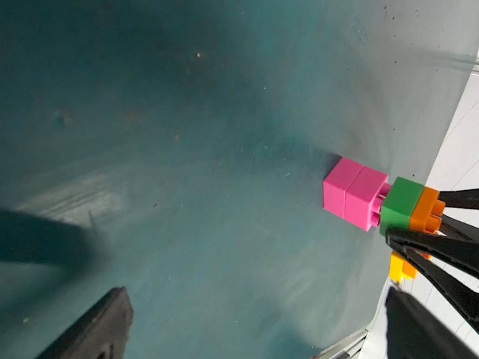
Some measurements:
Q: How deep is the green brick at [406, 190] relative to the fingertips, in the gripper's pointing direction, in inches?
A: ~4.2 inches
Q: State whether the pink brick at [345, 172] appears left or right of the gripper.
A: right
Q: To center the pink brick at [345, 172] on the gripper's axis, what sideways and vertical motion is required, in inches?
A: 2.5 inches right / 1.3 inches down
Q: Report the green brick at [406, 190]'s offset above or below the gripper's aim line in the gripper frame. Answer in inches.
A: 1.4 inches down
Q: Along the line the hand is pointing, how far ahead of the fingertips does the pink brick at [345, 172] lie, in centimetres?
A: ~12.4 centimetres
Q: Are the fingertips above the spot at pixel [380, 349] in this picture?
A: yes
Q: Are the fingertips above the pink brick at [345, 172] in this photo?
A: no
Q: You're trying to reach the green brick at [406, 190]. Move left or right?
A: right
